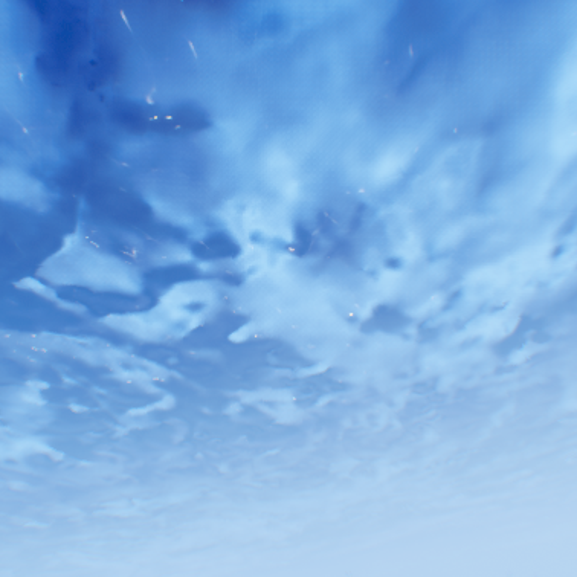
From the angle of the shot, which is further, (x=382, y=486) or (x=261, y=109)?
(x=382, y=486)

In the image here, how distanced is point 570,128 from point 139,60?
8.67m

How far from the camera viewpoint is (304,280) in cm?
1295

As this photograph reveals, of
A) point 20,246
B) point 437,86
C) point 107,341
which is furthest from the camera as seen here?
point 107,341

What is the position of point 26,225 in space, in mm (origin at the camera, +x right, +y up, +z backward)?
(-5353, 1303, -9447)

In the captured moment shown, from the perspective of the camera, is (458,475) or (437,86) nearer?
(437,86)

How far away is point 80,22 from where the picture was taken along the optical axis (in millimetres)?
6448

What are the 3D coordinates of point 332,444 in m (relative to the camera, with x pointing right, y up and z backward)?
(1.97, -7.45, -25.04)

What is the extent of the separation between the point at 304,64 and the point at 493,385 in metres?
18.2

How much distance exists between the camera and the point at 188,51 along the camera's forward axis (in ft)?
23.5

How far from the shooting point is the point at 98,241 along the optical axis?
33.7 feet

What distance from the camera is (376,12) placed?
7.29 meters

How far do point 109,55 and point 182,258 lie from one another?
5.18 meters

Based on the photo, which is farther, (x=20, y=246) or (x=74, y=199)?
(x=20, y=246)

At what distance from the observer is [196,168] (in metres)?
9.12

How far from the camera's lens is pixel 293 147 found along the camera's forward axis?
30.1 feet

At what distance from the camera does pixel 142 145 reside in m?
8.43

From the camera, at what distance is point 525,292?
1574 cm

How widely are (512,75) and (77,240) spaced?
9.12 metres

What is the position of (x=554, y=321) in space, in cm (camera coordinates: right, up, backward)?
(905, -100, -1786)

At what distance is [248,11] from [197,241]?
528cm

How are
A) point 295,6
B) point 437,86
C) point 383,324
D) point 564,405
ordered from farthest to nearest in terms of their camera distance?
point 564,405, point 383,324, point 437,86, point 295,6

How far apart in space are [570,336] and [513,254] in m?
7.31
